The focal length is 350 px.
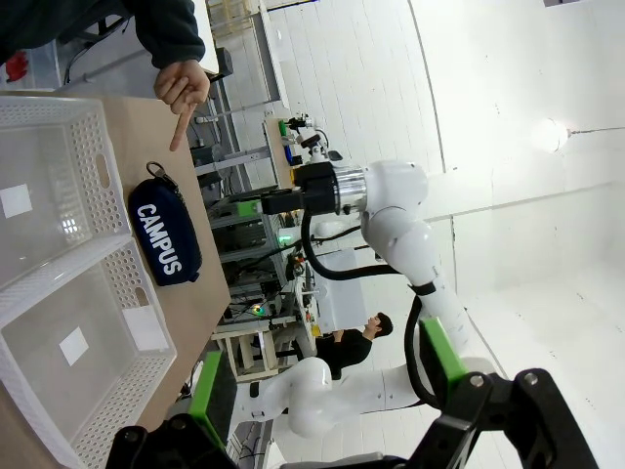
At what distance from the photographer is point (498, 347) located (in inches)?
115.52

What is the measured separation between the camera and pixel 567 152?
308.2 centimetres

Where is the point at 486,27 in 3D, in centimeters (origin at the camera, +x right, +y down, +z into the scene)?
(181.7, -214.8, 276.5)

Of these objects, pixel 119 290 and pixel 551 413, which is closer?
pixel 551 413

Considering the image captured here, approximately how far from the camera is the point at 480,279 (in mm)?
3724

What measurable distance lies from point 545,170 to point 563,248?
1.03 m

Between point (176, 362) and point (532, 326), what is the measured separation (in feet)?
11.61

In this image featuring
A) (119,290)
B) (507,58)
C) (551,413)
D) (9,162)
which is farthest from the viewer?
(507,58)

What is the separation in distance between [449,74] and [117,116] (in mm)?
3334

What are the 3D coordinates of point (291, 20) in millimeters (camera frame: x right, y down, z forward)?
(-136, -2160, 2981)

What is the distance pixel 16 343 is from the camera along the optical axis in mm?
313

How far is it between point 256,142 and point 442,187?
1.96 meters

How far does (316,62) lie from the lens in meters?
3.12

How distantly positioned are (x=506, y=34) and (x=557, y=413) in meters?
3.97

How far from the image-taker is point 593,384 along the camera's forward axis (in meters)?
2.05

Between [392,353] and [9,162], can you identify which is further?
[392,353]

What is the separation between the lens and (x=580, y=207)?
3.28 metres

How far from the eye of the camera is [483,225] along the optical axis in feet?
11.49

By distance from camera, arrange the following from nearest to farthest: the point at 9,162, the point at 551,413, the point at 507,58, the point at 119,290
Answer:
the point at 551,413 < the point at 9,162 < the point at 119,290 < the point at 507,58

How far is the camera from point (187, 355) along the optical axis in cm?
66.7

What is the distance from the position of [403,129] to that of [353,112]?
0.52m

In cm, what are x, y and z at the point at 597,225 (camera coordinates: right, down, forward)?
(359.7, -21.0, 331.3)
